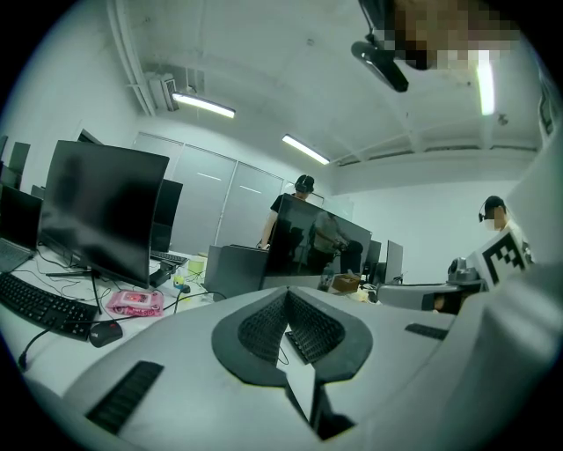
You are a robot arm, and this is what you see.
Q: Please report the distance between the lens and pixel (293, 140). In metres, please. Digits only.
A: 2.43
Q: Say the depth of pixel (228, 138). In metres, please. Digits only.
A: 2.66
Q: Tell me the distance between pixel (219, 195) and pixel (228, 138). In metres, please. Digits only.
A: 1.38
